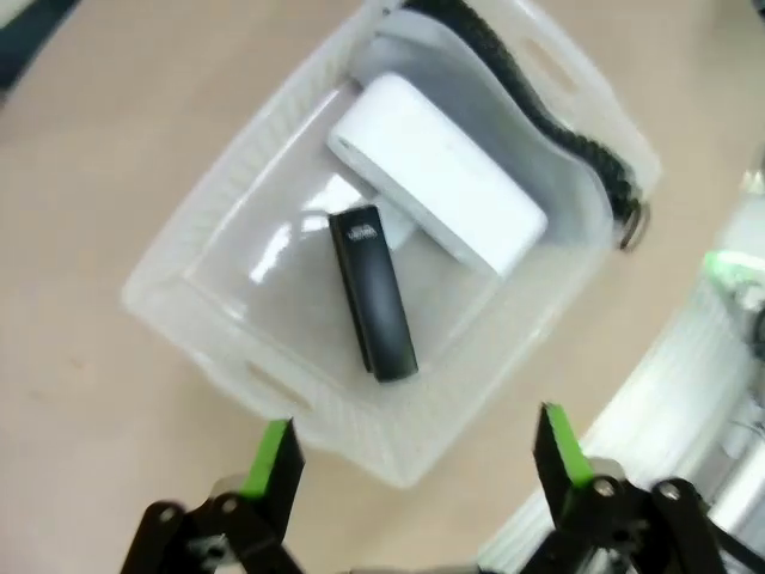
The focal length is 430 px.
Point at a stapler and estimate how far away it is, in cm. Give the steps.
Pixel: (373, 293)
Edge pixels: (351, 210), (395, 380)
Apparent size = √((395 − 351)² + (380 − 210)²) = 176 px
Physical size ≈ 10.8 cm
Distance from the camera = focal length × physical size / apparent size = 430 × 10.8 / 176 = 26.4 cm
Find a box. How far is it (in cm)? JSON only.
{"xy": [436, 193], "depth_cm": 23.1}
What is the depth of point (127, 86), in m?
0.25
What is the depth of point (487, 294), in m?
0.33
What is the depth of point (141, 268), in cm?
21.0
